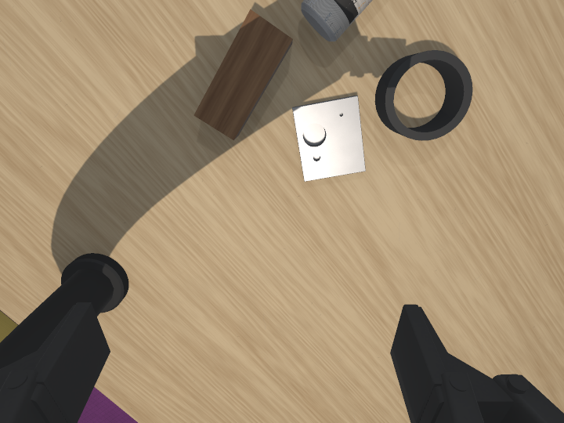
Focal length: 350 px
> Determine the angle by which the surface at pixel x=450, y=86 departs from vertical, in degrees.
Roughly 0°.
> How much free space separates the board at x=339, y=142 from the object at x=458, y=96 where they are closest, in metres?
Roughly 0.02 meters.
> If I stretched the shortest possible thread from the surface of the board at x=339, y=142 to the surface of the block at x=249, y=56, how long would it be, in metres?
Roughly 0.04 meters.
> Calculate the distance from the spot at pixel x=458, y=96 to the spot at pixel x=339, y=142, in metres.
Roughly 0.14 meters.
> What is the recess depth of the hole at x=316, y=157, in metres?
Roughly 0.01 meters.
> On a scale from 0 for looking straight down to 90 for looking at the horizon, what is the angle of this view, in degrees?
Roughly 19°.
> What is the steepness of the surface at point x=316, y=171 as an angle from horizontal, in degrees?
Roughly 0°.
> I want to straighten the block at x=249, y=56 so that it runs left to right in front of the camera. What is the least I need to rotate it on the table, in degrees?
Roughly 58°.
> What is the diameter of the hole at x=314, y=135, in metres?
Roughly 0.03 meters.
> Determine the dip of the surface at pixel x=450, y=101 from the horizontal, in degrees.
Roughly 90°.
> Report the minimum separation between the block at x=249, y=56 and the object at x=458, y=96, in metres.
Roughly 0.11 meters.
